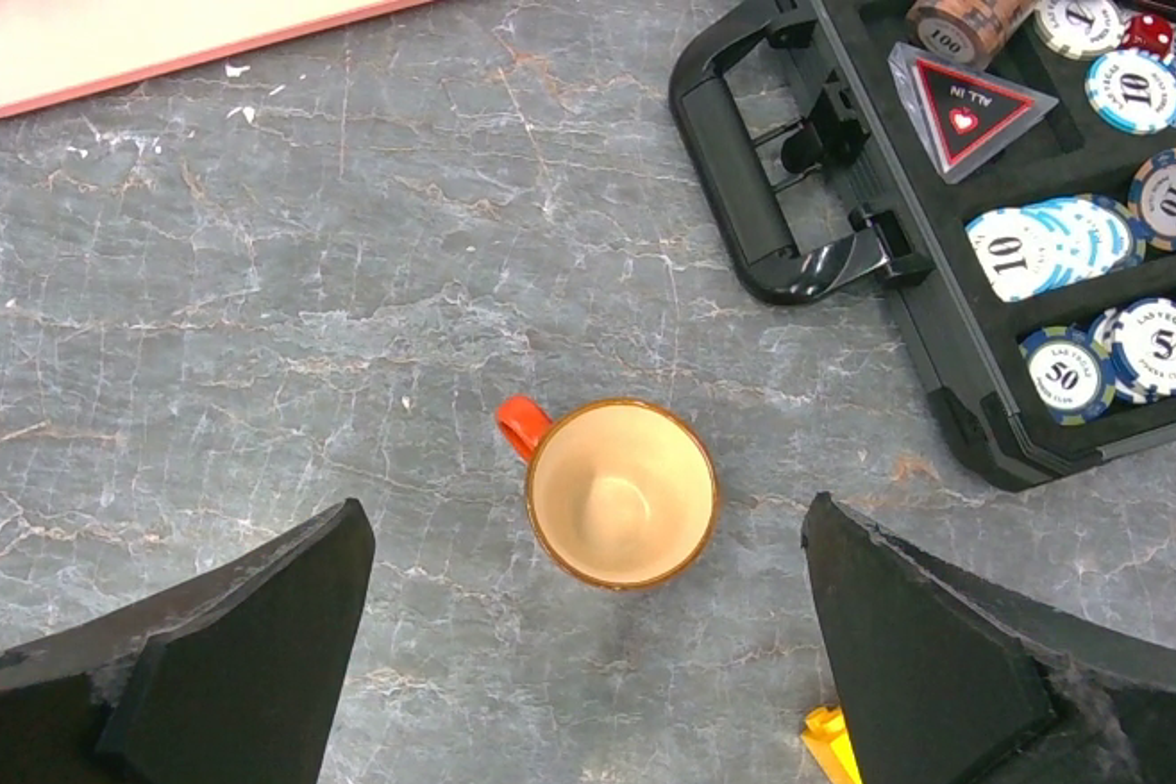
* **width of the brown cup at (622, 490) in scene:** 6 cm
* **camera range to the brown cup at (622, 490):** 26 cm
